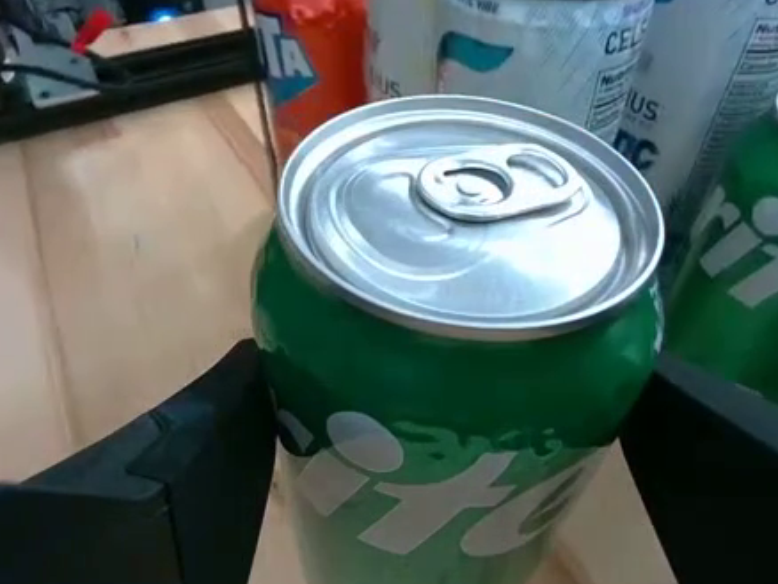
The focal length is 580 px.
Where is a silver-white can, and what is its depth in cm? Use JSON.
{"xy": [544, 20], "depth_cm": 13.4}
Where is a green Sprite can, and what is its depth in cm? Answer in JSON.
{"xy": [457, 304], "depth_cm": 7.2}
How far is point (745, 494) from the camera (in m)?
0.071
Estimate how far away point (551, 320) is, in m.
0.070
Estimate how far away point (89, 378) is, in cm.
29.6
